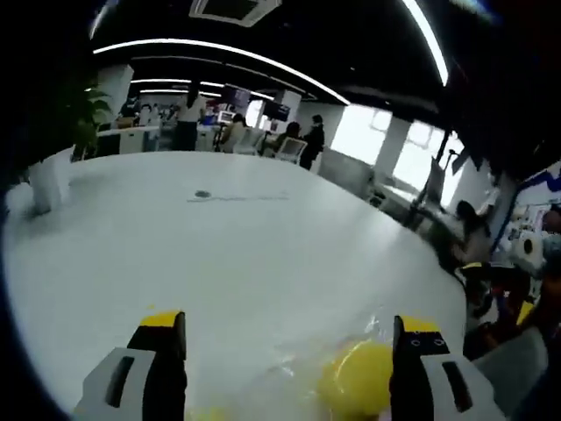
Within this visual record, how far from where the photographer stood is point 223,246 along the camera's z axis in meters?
0.263

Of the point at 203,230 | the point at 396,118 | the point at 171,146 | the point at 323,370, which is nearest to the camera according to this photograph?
the point at 323,370

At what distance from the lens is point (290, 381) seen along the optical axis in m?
0.123

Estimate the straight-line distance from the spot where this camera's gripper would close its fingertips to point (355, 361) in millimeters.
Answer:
85

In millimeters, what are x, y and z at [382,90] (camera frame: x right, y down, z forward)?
(2116, -3103, 2962)

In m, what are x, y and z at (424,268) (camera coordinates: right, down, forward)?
(0.358, 0.111, 0.387)

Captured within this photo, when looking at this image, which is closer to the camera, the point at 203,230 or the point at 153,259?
the point at 153,259

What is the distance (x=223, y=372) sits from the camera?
0.114 meters

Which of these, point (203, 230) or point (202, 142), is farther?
point (202, 142)

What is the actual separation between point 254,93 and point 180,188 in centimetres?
736.4

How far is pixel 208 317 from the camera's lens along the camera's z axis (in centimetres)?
15.9

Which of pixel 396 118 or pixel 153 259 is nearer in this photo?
pixel 153 259

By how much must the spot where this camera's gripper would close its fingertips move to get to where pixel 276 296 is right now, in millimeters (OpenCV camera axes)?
(-13, 33, 90)

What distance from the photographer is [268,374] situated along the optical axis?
12.4 centimetres

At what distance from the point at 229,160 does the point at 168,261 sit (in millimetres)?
657

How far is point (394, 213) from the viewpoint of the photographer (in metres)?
1.884

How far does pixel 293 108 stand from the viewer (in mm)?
5548

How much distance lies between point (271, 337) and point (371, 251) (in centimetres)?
30.7

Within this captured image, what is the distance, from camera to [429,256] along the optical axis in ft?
1.562

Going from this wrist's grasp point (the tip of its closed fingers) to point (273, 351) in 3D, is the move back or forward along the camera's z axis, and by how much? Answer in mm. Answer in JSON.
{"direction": "forward", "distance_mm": 24}

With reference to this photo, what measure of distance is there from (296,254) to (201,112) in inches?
108.99

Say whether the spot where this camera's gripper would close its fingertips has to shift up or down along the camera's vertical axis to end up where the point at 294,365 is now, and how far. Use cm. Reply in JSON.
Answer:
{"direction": "down", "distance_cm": 8.0}

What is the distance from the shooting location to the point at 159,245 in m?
0.218

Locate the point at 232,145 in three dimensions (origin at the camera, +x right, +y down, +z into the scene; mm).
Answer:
(-850, -1220, 2481)

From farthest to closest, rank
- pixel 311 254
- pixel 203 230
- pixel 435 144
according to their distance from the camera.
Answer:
pixel 435 144
pixel 311 254
pixel 203 230

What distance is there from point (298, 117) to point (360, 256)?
7.112 meters

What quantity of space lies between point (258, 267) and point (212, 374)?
15.5cm
